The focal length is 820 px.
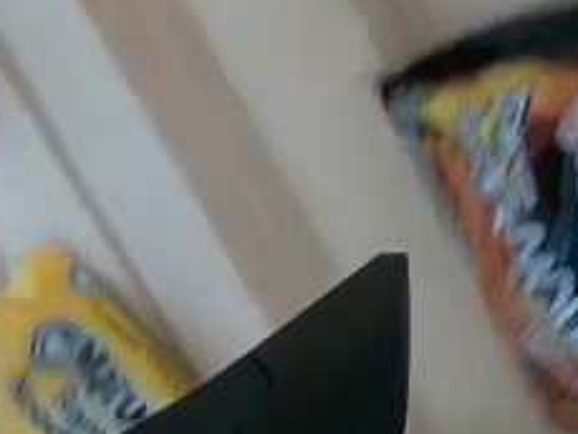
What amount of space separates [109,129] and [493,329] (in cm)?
15.9

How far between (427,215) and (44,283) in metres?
0.150

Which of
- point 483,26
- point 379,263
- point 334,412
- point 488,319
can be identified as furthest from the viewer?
point 488,319

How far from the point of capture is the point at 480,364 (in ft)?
0.952

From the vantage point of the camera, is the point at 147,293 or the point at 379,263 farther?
the point at 147,293

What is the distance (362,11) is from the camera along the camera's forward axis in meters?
0.269

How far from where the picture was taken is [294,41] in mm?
282

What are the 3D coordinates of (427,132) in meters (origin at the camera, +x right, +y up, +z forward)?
(0.043, 0.026, 0.247)

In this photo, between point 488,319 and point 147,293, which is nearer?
point 488,319

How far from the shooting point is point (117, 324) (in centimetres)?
33.0

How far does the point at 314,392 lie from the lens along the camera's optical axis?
0.070 metres

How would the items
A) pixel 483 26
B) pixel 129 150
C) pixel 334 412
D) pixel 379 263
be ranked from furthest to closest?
pixel 129 150 → pixel 483 26 → pixel 379 263 → pixel 334 412

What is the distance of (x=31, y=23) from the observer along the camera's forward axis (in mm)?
321

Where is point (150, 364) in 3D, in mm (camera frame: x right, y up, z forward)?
(-49, -54, 326)

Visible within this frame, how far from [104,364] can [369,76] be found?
0.478ft

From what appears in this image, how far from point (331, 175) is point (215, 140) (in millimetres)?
45

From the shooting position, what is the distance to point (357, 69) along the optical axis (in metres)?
0.276

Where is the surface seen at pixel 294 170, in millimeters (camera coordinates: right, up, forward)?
(3, 17, 296)

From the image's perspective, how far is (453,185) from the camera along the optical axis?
0.790 ft

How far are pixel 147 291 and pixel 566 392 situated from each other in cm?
17.3

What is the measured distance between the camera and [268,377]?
73 millimetres

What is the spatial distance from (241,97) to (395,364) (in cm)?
21.1

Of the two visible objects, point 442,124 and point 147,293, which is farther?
point 147,293
